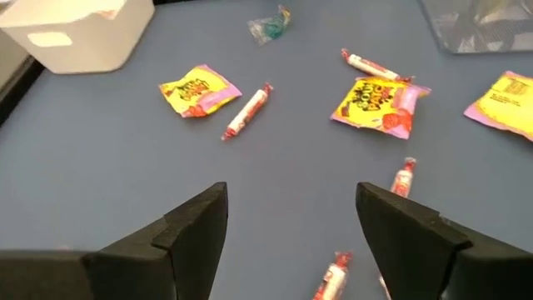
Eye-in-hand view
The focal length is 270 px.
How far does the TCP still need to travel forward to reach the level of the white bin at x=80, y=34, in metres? 0.269 m
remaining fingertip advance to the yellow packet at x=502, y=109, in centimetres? 15.5 cm
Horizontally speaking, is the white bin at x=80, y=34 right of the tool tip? No
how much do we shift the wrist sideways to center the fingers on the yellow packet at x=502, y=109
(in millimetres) Right 210 mm
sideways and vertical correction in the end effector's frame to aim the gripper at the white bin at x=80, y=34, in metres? Left 0.248 m, then up 0.080 m
